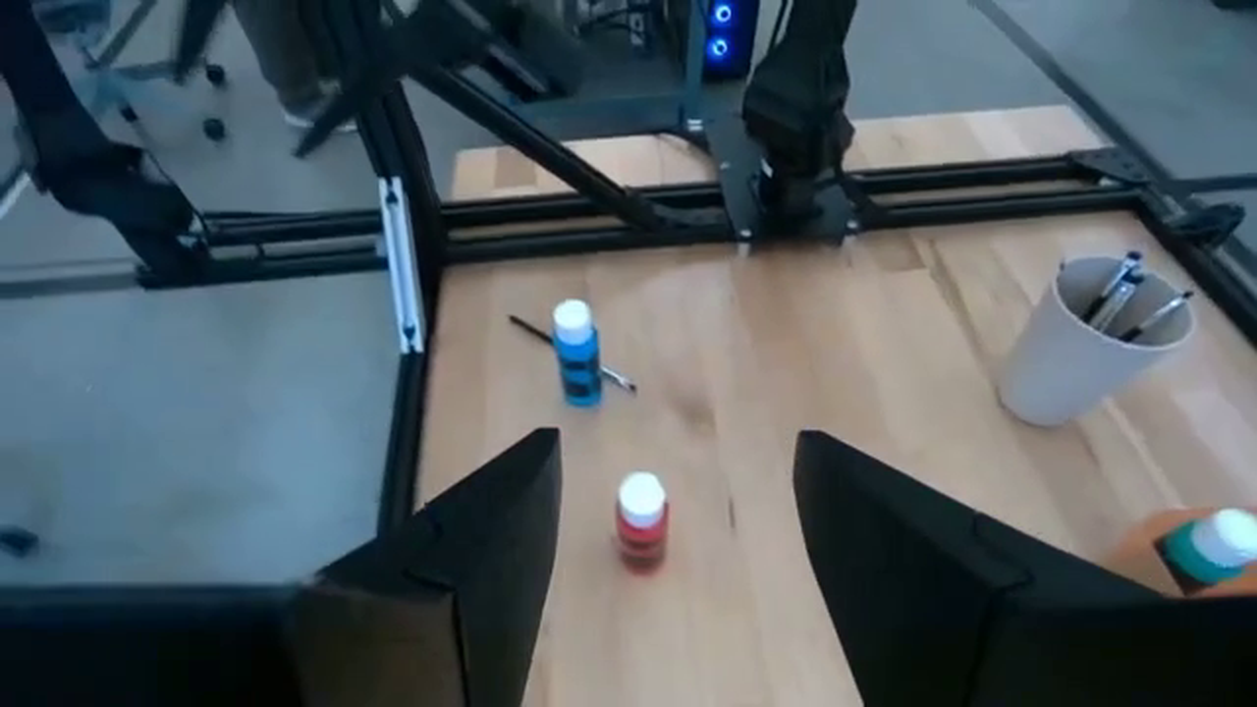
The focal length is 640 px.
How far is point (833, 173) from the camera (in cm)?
61.0
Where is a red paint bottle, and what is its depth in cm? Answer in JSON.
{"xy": [643, 499], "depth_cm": 37.1}
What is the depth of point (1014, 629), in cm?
5.5
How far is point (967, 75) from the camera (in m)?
2.368
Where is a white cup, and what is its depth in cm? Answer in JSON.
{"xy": [1071, 364], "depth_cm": 44.0}
